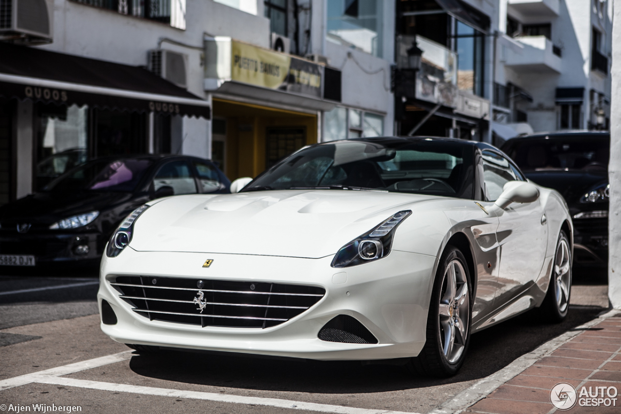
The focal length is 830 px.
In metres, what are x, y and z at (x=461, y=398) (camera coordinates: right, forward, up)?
(0.68, 3.71, -0.86)

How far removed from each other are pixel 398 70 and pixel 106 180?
15.5 metres

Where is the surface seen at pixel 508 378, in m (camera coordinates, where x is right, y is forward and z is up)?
(0.98, 4.08, -0.85)

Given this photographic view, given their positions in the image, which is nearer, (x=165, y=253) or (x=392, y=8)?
(x=165, y=253)

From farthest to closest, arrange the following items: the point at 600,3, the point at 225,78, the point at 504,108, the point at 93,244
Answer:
the point at 600,3, the point at 504,108, the point at 225,78, the point at 93,244

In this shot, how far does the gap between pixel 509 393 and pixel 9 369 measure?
8.31 ft

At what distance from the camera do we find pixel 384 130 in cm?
2402

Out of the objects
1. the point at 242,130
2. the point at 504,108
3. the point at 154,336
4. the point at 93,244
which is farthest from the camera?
the point at 504,108

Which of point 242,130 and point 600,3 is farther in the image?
point 600,3

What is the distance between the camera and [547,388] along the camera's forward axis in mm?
3896

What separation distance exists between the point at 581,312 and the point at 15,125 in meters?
9.37

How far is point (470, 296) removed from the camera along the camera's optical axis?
4422mm

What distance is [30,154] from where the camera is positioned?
13.1m

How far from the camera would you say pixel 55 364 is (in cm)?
445

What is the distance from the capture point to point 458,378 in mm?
4191

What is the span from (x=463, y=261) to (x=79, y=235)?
5508 millimetres

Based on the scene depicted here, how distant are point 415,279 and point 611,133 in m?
3.53

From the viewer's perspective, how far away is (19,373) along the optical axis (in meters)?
4.21

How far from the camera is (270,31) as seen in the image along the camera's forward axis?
753 inches

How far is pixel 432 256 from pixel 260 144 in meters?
17.4

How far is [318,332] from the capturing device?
3777 mm

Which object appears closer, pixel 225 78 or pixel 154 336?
pixel 154 336

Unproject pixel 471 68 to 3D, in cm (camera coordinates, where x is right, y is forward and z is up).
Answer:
(621, 3188, 536)
